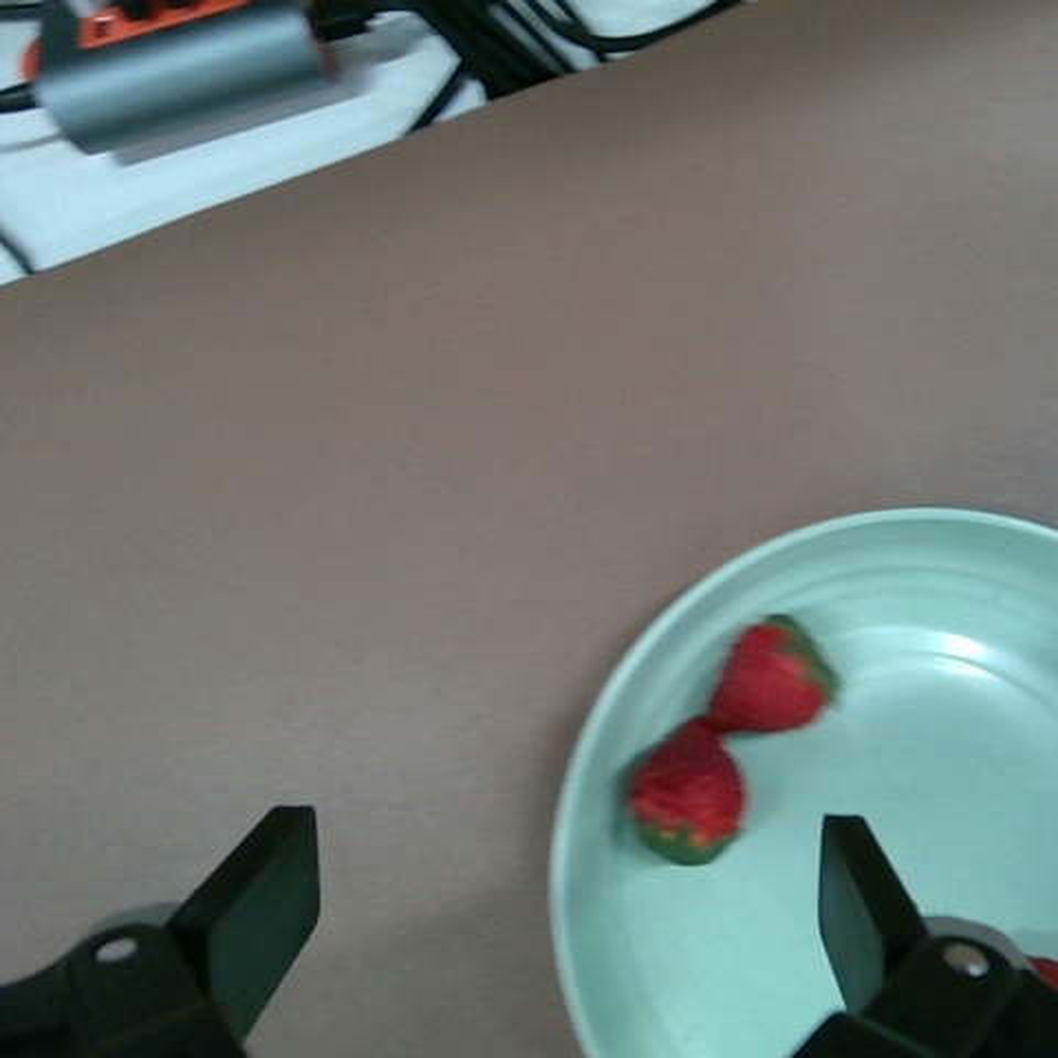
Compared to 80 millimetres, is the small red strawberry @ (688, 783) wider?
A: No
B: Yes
A: No
